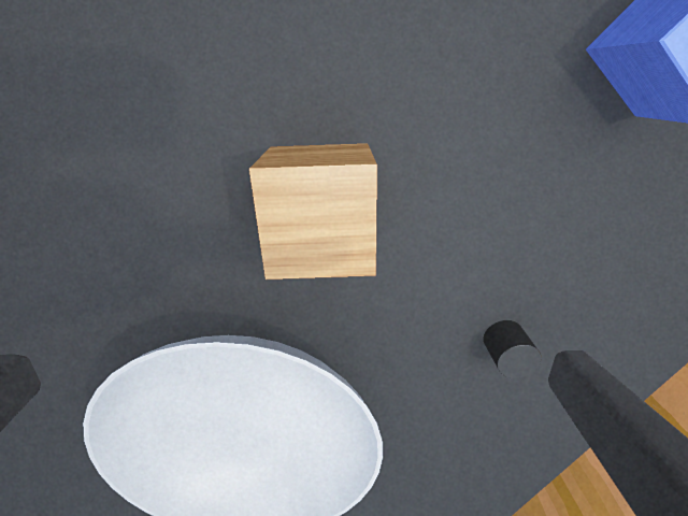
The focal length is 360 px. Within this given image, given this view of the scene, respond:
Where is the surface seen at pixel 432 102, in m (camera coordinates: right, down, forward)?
(0.046, -0.080, 0.187)

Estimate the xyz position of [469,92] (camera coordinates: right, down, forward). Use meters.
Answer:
(0.064, -0.084, 0.185)

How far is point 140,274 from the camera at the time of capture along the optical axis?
23.0cm

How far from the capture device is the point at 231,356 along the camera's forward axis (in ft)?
0.834

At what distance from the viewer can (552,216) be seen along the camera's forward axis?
0.216 m

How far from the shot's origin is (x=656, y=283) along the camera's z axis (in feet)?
0.779

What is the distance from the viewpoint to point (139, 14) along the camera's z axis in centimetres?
16.8

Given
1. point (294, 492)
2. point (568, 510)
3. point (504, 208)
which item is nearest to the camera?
point (504, 208)

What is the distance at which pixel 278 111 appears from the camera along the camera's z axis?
0.616 ft

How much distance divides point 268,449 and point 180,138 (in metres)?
0.248

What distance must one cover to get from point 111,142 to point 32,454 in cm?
28.9

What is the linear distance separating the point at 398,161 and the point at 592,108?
10.4 centimetres

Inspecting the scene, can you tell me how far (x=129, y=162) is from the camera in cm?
19.8

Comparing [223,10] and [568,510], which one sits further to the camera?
[568,510]

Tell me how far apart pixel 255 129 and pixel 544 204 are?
170 mm

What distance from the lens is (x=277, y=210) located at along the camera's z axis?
0.514 ft

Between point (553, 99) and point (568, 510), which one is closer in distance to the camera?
point (553, 99)
